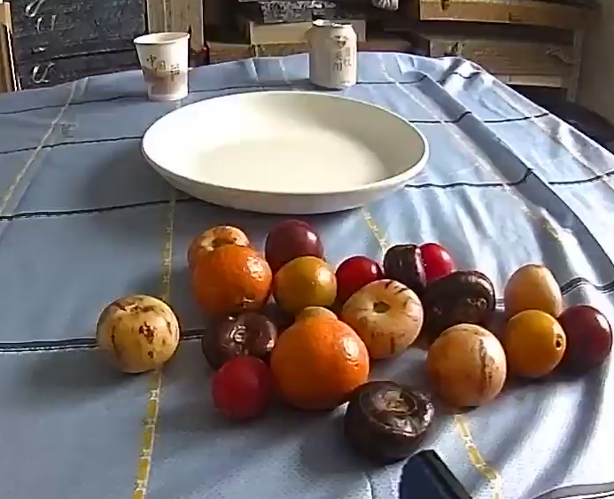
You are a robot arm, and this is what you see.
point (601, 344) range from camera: 28.8 centimeters
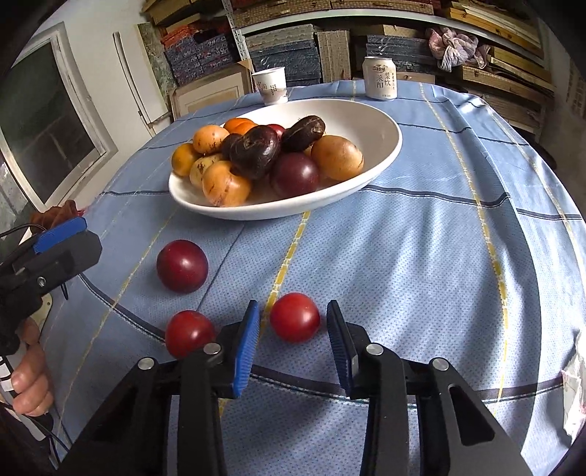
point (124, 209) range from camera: 28.0 centimeters
